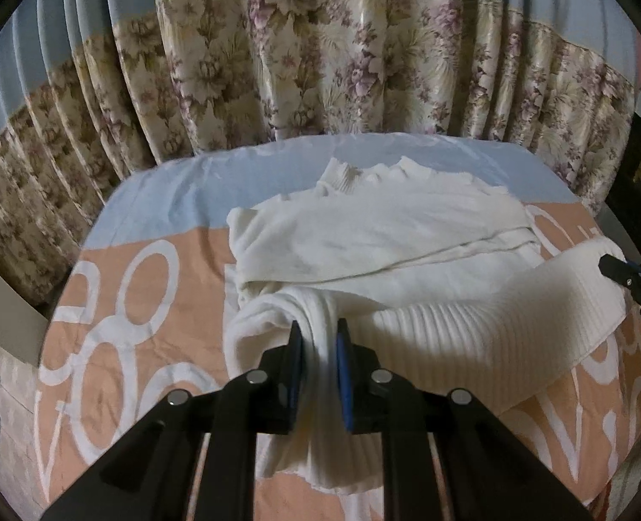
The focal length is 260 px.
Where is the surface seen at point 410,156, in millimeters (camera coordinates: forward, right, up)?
(426, 163, 187)

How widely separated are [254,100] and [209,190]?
40.0 centimetres

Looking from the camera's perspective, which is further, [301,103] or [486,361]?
[301,103]

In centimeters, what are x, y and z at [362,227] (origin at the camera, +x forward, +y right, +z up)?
(29.4, 4.8, 3.7)

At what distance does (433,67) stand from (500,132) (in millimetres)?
293

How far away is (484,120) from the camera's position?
0.55 m

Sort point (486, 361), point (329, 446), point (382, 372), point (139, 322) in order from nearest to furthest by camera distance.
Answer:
point (382, 372) → point (329, 446) → point (486, 361) → point (139, 322)

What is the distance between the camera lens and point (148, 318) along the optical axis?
245mm

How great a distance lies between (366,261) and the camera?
265 mm

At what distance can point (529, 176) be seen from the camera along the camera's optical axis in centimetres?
39.7

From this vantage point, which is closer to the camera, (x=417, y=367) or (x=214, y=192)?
(x=417, y=367)

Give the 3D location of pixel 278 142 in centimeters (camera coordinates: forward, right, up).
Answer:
(46.9, -8.1, 22.9)

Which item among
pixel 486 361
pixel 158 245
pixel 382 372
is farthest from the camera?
pixel 158 245

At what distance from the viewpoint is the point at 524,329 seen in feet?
0.43

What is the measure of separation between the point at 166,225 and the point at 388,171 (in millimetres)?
348

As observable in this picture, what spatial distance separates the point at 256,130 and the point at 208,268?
0.57 m

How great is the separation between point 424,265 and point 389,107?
1.859ft

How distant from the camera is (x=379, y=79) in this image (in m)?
0.49

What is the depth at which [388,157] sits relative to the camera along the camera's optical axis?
16.62 inches

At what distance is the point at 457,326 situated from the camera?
0.428ft

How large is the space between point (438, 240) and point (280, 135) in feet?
1.77

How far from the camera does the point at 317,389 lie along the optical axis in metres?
0.10

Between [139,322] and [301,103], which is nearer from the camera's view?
[139,322]
